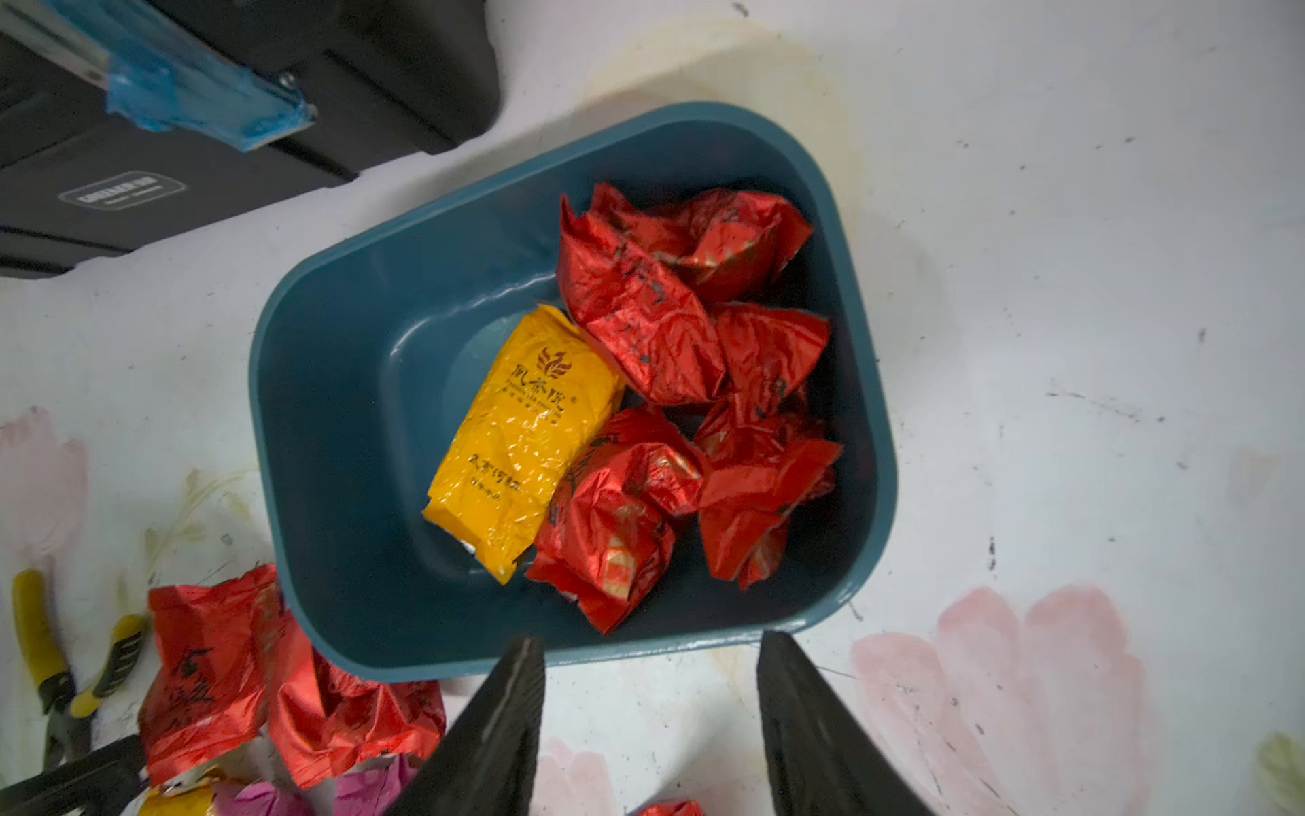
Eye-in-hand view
Hey, how wide's the red tea bag at (605, 539), in inches? Number only. -> 2.0
farther from camera: the shallow teal-blue plastic bin or the red tea bag at (605, 539)? -> shallow teal-blue plastic bin
Please, the length of the red tea bag at (605, 539), in inches? Number only. -> 2.9
